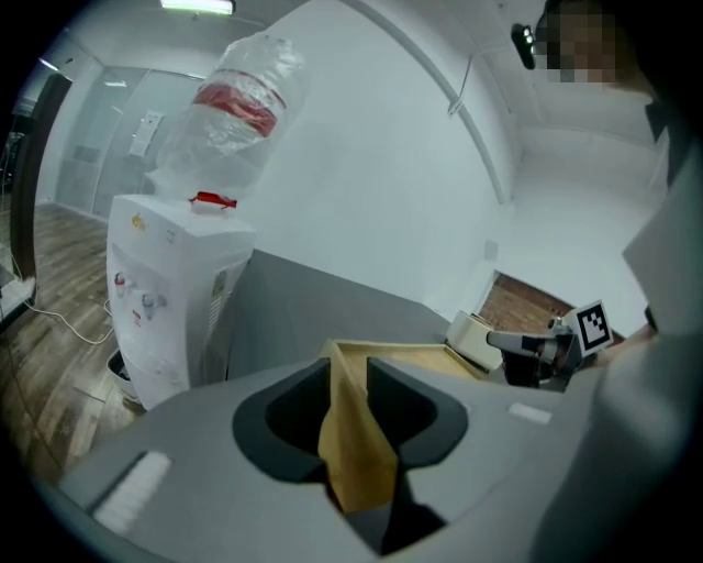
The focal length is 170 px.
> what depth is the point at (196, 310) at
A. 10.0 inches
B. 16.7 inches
A
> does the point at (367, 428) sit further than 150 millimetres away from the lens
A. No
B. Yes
A
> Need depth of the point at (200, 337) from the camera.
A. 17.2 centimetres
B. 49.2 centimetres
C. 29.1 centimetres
C
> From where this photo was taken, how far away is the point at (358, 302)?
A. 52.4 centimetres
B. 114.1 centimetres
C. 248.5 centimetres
A
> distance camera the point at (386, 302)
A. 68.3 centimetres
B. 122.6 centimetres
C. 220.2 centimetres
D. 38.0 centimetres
A
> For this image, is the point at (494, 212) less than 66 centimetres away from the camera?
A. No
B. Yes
A
